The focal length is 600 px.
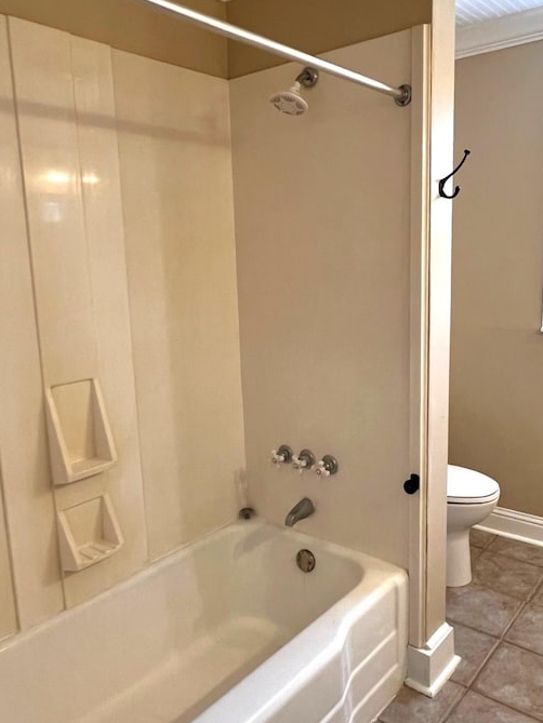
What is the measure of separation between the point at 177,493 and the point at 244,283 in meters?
0.77

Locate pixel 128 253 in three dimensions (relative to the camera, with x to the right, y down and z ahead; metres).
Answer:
(-0.43, -0.33, 1.81)

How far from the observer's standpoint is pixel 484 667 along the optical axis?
6.62 ft

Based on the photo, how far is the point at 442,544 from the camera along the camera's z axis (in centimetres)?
195

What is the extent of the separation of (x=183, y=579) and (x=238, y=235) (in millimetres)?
1208

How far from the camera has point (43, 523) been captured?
167cm

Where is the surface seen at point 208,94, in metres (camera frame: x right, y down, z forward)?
(-0.21, -0.90, 2.00)

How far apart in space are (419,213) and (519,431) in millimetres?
1569

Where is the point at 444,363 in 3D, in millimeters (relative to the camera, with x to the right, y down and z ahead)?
(539, 6, 1847)

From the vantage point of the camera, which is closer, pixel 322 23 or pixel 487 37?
pixel 322 23

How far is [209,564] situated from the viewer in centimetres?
213

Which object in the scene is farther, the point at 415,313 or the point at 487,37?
the point at 487,37

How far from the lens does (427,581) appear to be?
74.3 inches

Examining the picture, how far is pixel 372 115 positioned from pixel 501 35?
1302mm

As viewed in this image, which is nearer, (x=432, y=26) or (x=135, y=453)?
(x=432, y=26)

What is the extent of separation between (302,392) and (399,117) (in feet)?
3.04

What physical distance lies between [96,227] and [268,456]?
102cm

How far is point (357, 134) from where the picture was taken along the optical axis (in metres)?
1.77

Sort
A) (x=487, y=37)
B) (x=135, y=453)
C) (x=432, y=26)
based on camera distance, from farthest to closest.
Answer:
1. (x=487, y=37)
2. (x=135, y=453)
3. (x=432, y=26)

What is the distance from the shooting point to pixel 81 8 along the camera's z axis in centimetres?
163

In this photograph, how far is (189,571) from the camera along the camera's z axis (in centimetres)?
206

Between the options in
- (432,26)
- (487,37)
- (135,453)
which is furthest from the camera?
(487,37)

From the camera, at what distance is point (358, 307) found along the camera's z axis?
1861 mm
